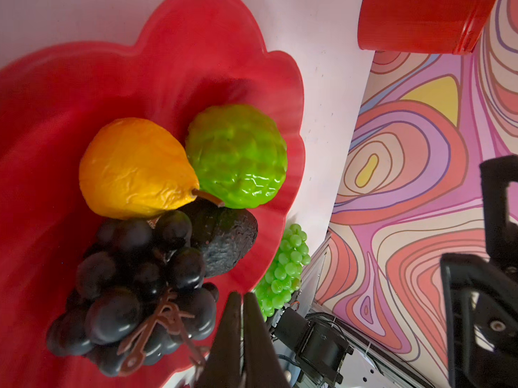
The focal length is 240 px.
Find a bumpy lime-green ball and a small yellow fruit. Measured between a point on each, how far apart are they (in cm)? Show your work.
Bumpy lime-green ball: pixel (236, 145), depth ≈ 14.8 cm
Small yellow fruit: pixel (137, 173), depth ≈ 10.8 cm
Gap across the image ≈ 4.7 cm
Depth gap = 14.8 − 10.8 = 4.0 cm
Distance = √(gap across the image² + depth gap²) = √(4.7² + 4.0²) = 6.2 cm
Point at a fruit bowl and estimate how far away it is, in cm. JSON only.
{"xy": [16, 221], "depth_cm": 8.8}
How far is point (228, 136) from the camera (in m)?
0.149
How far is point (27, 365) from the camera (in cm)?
10.9
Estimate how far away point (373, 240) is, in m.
0.655
